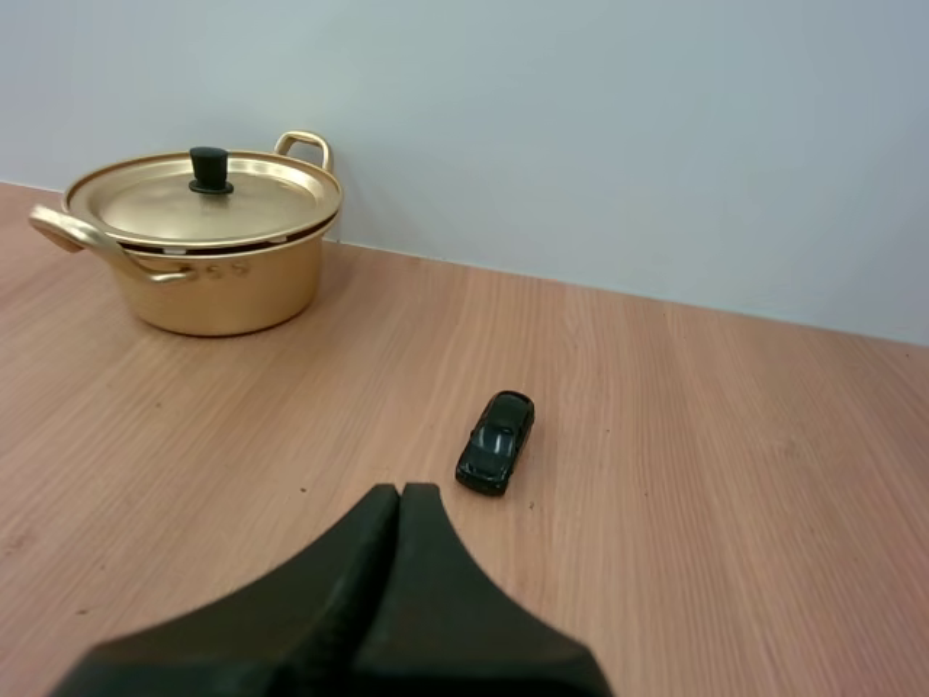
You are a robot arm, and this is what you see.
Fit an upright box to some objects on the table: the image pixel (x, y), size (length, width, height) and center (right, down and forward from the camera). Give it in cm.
- black toy car: [486, 465], [6.1, 2.6, 2.2], [1.8, 5.2, 29.7] cm

